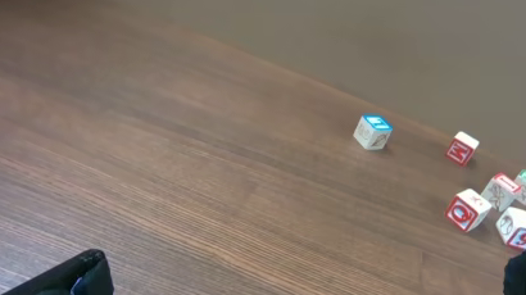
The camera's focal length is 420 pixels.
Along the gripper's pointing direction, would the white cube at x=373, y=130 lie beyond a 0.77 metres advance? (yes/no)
no
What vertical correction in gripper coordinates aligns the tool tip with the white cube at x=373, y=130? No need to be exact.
down 0.15 metres
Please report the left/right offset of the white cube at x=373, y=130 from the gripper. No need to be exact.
right 0.07 metres
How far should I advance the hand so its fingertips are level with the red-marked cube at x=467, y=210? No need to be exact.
0.27 metres
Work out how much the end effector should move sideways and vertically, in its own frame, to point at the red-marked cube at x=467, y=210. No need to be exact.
right 0.15 metres and down 0.19 metres
